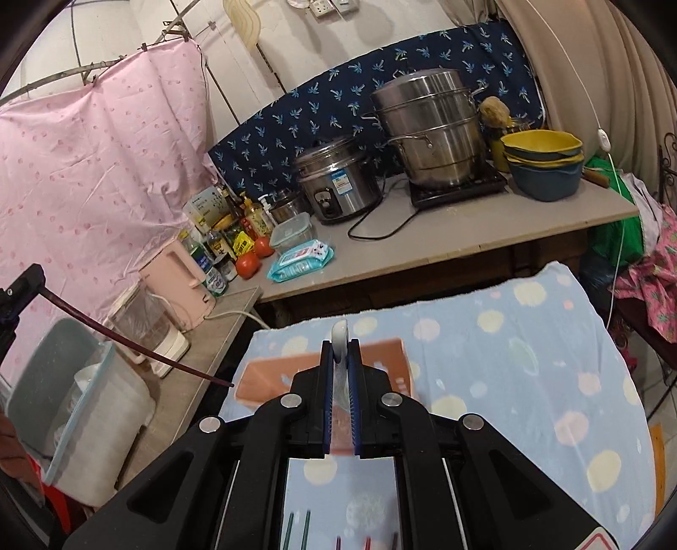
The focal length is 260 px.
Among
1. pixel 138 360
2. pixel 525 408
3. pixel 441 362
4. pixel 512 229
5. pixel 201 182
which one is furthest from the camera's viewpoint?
pixel 201 182

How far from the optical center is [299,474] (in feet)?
0.945

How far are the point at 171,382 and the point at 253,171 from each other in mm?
967

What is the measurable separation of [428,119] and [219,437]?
2.274 ft

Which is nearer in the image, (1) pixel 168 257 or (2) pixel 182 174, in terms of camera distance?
(1) pixel 168 257

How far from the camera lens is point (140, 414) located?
398 millimetres

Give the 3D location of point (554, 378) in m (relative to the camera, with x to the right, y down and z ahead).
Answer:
(0.277, 0.121, 0.238)

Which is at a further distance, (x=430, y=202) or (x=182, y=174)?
(x=182, y=174)

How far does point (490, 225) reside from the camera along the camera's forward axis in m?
0.510

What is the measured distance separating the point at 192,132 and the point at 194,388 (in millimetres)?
1068

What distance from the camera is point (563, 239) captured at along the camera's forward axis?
1.657 ft

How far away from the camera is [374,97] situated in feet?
1.902

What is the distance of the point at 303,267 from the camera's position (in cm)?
68.2

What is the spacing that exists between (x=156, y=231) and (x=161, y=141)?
39.3 centimetres

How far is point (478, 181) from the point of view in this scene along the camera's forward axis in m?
0.597

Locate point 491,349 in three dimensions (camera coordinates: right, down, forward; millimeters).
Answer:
(217, 93, 324)

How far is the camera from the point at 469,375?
0.311m
